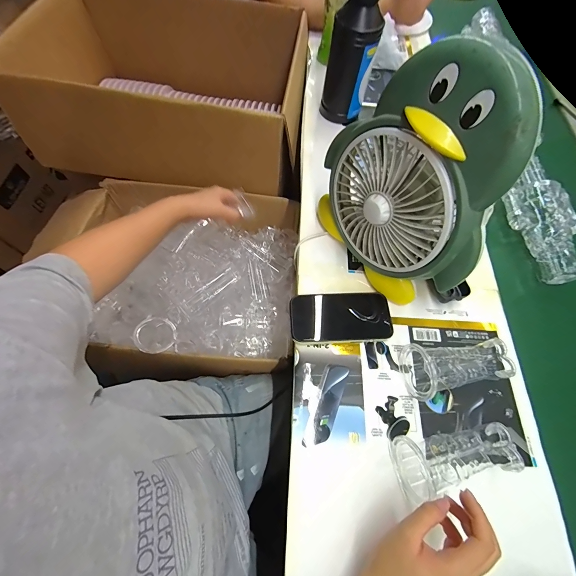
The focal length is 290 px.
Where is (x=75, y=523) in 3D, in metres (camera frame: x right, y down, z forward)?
(-0.130, 0.144, 0.178)

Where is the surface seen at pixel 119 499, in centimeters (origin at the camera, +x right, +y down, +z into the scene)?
(-12.1, 15.2, 20.8)

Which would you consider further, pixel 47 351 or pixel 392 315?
pixel 392 315

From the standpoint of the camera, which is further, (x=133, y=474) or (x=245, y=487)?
(x=245, y=487)

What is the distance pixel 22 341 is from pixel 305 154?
0.546 metres

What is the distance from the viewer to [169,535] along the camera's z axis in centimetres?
23.3

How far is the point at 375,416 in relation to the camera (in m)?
0.391

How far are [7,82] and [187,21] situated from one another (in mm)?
473

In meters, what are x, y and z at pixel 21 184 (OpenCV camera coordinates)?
(-0.976, -0.379, 1.074)

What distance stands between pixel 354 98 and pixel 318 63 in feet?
0.737

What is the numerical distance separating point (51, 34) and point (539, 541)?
1.264 meters

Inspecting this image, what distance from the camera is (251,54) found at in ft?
2.878

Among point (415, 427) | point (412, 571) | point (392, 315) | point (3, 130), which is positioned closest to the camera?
point (412, 571)

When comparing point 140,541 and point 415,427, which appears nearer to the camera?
point 140,541

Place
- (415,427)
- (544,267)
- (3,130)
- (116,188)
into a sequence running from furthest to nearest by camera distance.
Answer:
(3,130), (116,188), (544,267), (415,427)

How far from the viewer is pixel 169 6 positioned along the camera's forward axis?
2.490ft

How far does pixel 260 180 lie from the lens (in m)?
0.690

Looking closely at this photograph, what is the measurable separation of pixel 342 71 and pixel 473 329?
527 mm

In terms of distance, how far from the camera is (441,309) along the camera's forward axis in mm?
469

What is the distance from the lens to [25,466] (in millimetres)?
162

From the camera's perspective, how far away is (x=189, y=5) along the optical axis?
758mm

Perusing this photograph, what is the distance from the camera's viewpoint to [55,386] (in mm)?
220

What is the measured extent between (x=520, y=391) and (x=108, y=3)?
1183 mm
